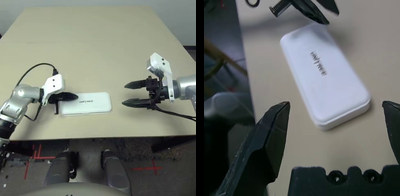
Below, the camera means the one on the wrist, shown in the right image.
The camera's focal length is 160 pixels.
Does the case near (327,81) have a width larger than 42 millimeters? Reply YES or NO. YES
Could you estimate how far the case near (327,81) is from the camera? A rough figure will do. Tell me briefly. The distance from the camera to the case near (327,81) is 26 centimeters.
